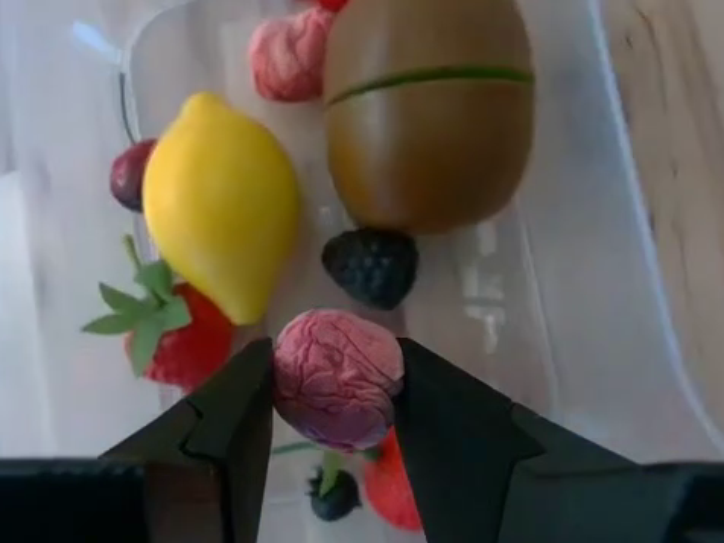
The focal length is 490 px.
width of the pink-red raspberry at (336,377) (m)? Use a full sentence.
To grasp the pink-red raspberry at (336,377), the gripper must open about 0.024 m.
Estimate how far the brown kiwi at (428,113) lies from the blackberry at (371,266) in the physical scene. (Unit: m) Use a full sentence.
The 3D distance between the blackberry at (371,266) and the brown kiwi at (428,113) comes to 0.044 m.
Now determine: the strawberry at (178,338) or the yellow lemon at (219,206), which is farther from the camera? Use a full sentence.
Of the strawberry at (178,338) and the yellow lemon at (219,206), the one with the larger depth is the strawberry.
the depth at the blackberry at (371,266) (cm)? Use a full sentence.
In this image, the depth of the blackberry at (371,266) is roughly 13.3 cm.
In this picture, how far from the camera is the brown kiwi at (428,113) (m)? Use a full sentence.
The brown kiwi at (428,113) has a depth from the camera of 0.103 m.
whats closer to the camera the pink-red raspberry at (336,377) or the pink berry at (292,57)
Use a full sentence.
In the comparison between the pink-red raspberry at (336,377) and the pink berry at (292,57), the closer to the camera is the pink-red raspberry.
